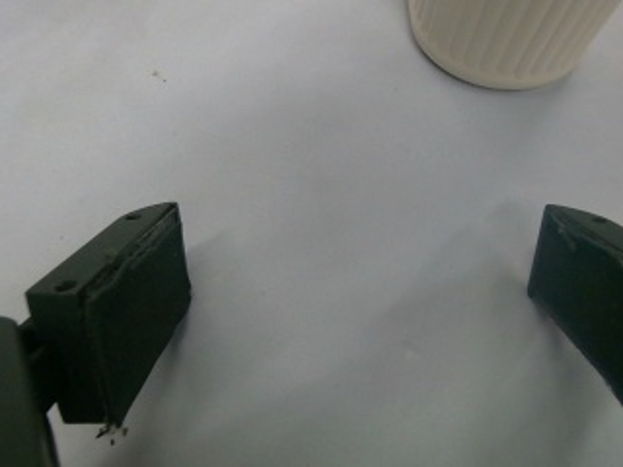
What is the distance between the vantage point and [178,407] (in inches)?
3.62

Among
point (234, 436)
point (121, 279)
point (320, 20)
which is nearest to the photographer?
point (121, 279)

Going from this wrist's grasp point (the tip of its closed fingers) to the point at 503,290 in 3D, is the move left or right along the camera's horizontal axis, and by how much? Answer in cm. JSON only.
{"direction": "right", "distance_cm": 3.0}

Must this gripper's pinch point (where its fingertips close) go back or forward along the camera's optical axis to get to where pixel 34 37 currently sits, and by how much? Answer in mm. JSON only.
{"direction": "forward", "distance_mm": 23}

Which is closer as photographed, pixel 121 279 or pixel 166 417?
pixel 121 279

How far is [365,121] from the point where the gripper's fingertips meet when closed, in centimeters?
4.0

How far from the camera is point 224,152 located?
0.383 ft

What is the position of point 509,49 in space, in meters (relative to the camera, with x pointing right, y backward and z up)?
(0.054, -0.112, 0.050)

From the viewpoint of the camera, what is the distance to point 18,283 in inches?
4.08

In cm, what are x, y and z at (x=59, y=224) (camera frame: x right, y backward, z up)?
(-6.3, -10.9, 0.2)

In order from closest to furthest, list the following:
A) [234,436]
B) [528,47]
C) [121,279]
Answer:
[121,279] → [234,436] → [528,47]

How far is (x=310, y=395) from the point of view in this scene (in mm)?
92

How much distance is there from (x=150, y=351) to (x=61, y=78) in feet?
0.317

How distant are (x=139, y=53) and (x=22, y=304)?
8.0 cm

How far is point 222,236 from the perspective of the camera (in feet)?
0.352

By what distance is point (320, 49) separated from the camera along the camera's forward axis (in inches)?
5.14

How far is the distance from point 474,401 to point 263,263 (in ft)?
0.188

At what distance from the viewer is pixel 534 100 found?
122mm

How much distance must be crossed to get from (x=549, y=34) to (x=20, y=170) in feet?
0.474

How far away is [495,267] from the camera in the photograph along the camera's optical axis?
102 mm

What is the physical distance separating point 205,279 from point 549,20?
0.107 meters

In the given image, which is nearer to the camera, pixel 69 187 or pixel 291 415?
pixel 291 415

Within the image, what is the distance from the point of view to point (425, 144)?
117 millimetres

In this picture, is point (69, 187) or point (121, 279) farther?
point (69, 187)

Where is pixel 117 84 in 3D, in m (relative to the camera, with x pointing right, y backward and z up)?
(-0.057, -0.127, 0.044)

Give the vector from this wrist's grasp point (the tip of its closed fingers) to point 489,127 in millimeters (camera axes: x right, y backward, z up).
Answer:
(35, -7, 37)

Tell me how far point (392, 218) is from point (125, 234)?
0.207 ft
